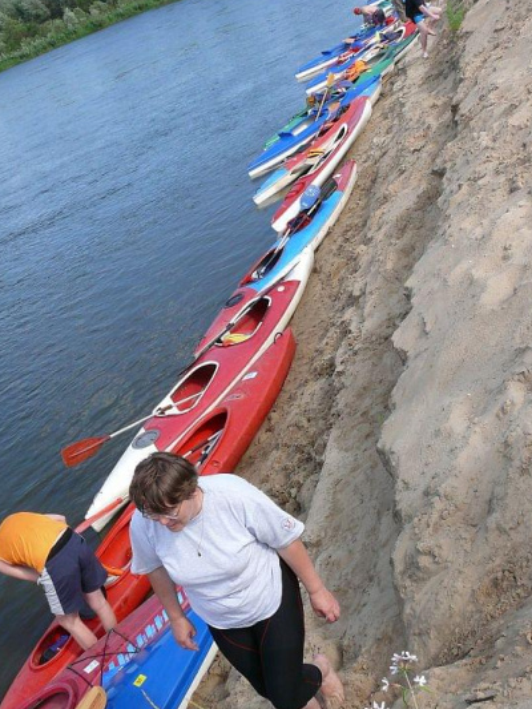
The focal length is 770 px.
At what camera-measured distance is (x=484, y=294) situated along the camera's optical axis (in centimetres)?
462

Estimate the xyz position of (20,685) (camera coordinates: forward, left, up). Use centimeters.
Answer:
(600, 186, -251)

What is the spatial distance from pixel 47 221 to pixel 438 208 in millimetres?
13924

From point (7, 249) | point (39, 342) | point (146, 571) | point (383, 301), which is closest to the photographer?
point (146, 571)

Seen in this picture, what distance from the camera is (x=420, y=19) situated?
43.4 feet

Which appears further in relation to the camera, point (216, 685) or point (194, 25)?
point (194, 25)

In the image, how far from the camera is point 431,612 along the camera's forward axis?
3.25m

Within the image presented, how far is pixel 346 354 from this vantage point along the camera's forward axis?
6.84 meters

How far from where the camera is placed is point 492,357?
4.13m

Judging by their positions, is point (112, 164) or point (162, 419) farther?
point (112, 164)

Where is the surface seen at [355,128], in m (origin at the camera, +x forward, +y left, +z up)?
(13.63, -1.60, 4.04)

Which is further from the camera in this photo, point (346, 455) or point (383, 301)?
point (383, 301)

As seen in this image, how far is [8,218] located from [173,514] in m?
19.2

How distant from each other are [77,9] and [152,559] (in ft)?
226

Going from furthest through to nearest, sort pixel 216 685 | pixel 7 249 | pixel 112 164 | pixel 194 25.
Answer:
1. pixel 194 25
2. pixel 112 164
3. pixel 7 249
4. pixel 216 685

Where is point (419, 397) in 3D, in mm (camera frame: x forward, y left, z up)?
(4396, -873, -241)

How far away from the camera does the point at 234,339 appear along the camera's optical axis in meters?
8.84

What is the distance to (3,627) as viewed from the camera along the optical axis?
7272 mm

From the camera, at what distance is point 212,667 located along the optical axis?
533 cm

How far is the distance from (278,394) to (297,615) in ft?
16.6

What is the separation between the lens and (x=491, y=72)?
28.0ft

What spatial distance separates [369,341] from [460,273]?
1685mm

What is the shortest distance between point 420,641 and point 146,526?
124cm
